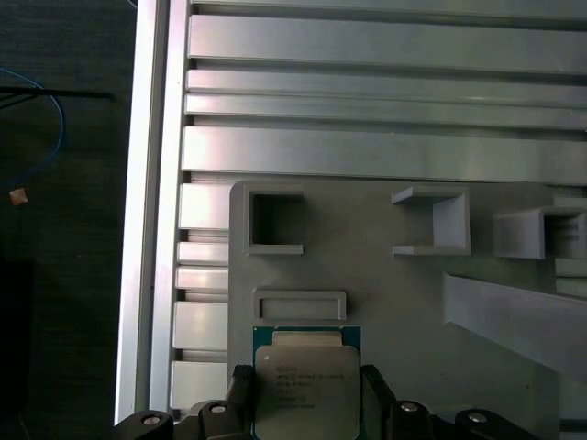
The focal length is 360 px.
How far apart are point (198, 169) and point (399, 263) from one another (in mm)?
148

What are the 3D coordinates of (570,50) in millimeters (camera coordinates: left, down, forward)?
(-194, -122, 252)

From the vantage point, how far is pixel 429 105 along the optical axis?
0.250 metres

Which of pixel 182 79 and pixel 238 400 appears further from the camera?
pixel 182 79

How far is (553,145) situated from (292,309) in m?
0.212

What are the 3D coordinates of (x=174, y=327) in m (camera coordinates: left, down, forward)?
(0.080, 0.069, 0.241)

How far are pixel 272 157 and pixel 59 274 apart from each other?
3.601 feet

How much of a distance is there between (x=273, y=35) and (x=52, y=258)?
1118 millimetres

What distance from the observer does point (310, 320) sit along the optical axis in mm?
224

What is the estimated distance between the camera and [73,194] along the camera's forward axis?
1091mm

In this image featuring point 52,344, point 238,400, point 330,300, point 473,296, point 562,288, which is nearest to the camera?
point 238,400

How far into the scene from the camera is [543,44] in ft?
0.827

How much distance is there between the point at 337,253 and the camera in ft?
0.781

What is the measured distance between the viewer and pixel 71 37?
111.3cm

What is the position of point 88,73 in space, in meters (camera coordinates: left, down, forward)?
(0.634, -0.465, 1.107)

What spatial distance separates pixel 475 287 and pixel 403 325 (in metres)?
0.056

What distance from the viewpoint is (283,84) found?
0.819 feet

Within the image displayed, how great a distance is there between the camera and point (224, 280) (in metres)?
0.242

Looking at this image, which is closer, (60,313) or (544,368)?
(544,368)

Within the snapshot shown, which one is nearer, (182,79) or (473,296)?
(473,296)

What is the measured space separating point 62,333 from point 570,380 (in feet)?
4.015

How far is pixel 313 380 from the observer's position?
0.136m

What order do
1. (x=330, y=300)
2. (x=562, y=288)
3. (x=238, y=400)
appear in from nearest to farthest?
(x=238, y=400)
(x=330, y=300)
(x=562, y=288)
